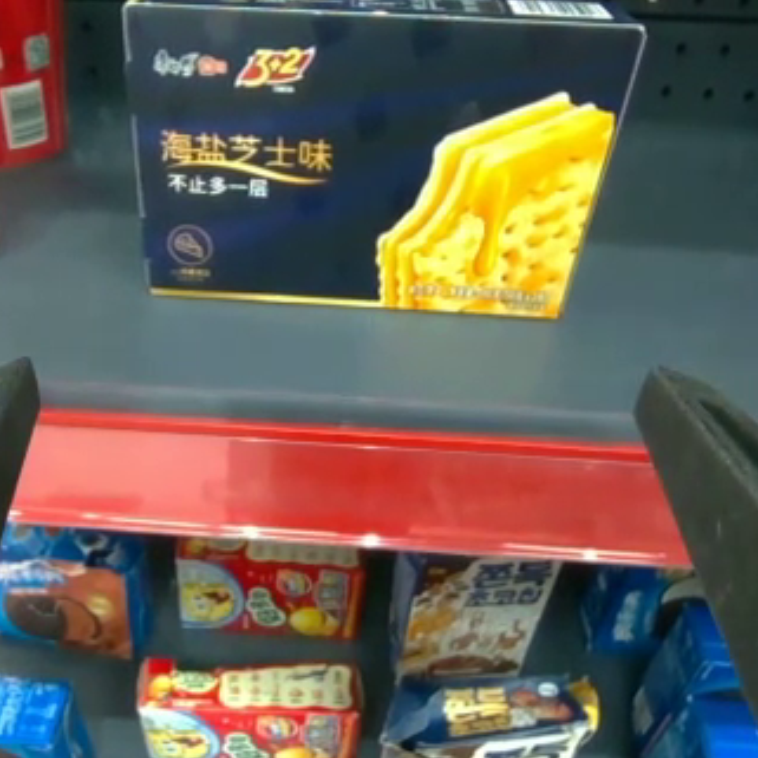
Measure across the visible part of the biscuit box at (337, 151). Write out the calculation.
Actual size ~ 15.1 cm
Edges: (136, 146), (608, 160)
Size in pixels = sqrt((608 - 136)**2 + (160 - 146)**2) = 472 px
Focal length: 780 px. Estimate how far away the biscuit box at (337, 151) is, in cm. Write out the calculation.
Distance = focal length * actual size / size in pixels = 780 * 15.1 / 472 = 25.0 cm
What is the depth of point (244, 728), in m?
0.509
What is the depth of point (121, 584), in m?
0.564
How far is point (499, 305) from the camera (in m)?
0.273
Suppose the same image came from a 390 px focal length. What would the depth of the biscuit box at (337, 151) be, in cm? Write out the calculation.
Distance = focal length * actual size / size in pixels = 390 * 15.1 / 472 = 12.5 cm
